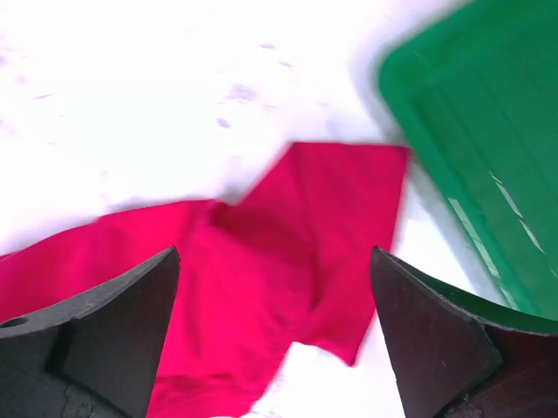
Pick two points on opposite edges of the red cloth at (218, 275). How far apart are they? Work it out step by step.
Physical span ~ 17.0 cm
Endpoints: (190, 201), (263, 391)
Span in pixels = sqrt((263 - 190)**2 + (391 - 201)**2) = 204 px
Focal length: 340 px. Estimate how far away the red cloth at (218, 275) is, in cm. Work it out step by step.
Distance = focal length * physical span / span in pixels = 340 * 17.0 / 204 = 28.3 cm
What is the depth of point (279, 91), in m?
0.275
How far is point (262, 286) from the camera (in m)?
0.266
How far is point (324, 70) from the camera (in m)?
0.265
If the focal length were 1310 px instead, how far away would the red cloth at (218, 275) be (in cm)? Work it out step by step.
Distance = focal length * physical span / span in pixels = 1310 * 17.0 / 204 = 109.2 cm
